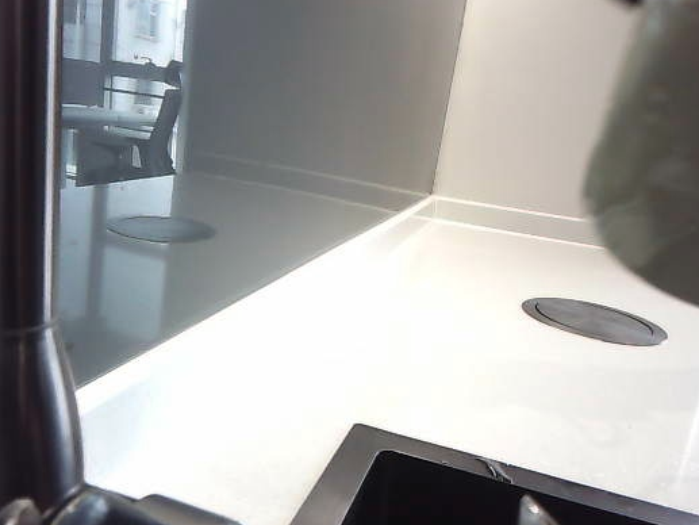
[request] Can you tell if the surface at <304, 22> is closer to the camera than the faucet column at pixel <4, 222>? (Y/N)
[reply] N
[request] Which has the lower depth value, the surface at <577, 232> or the surface at <49, 53>?
[reply] The surface at <49, 53>
[request] depth check: the surface at <494, 455> vs the surface at <519, 274>, which is farther
[reply] The surface at <519, 274>
